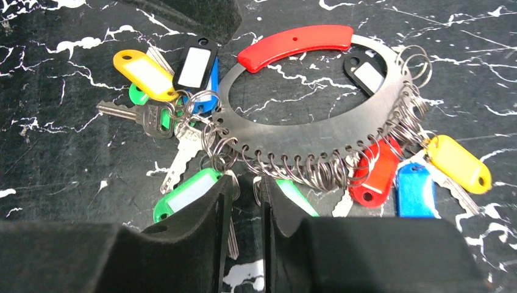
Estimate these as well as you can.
Left or right: which way does the green tag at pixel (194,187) travel to reach the red segment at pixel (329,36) in this shot?
Answer: right
As seen in the frame, should the green tag be carried up or down to reach the key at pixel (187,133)?
Answer: up
which way from the key are the jaws in the image, right or left?
Answer: right
With respect to the green tag, does the red segment appear down or up in the frame?
Answer: up
